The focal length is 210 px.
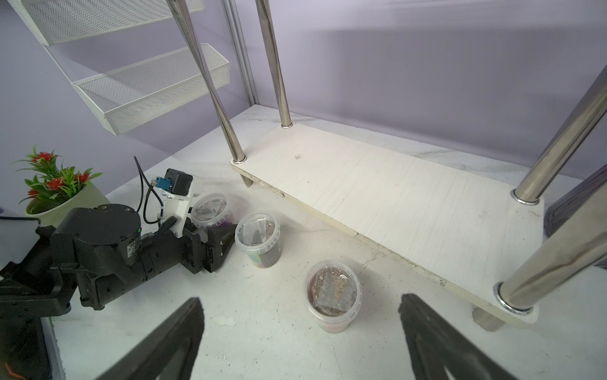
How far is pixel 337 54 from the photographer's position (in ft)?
1.896

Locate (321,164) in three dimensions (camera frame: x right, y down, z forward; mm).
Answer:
(42, -39, 419)

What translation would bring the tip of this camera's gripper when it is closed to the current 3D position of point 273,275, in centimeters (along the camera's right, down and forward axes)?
(-4.3, 8.4, 24.5)

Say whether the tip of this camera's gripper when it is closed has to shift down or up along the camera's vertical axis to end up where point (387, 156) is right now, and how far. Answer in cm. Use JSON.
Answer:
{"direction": "up", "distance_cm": 10.3}

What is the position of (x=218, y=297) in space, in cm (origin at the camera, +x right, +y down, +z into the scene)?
(-12.5, 16.0, 32.8)

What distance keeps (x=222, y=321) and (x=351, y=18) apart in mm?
635

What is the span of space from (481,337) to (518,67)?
432mm

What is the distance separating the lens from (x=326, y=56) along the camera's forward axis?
60.1 centimetres

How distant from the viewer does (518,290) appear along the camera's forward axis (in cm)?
20.2

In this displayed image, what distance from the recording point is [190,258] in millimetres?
333

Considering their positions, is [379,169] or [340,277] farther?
[379,169]

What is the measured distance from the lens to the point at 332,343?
26.7 centimetres

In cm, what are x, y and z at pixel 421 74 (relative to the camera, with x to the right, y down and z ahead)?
(27.8, -23.6, 48.5)

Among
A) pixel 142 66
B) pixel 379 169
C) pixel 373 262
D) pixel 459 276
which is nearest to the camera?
pixel 459 276

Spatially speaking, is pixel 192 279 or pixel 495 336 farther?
pixel 192 279

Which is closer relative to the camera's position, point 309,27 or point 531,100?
point 531,100

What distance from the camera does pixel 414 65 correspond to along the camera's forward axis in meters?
0.484

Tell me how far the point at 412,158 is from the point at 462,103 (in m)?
0.204

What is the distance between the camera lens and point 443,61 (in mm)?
449

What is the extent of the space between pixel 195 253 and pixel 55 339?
23.3 centimetres

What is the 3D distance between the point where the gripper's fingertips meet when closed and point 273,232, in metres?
0.229

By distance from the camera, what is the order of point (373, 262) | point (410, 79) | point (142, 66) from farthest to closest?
point (142, 66), point (410, 79), point (373, 262)

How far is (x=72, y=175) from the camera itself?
1.312 feet

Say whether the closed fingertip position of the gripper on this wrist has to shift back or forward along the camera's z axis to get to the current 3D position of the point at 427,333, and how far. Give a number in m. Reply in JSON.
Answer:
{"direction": "back", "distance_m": 0.023}

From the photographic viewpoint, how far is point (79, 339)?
312mm

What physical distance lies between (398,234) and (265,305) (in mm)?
211

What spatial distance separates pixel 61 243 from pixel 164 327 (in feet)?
0.794
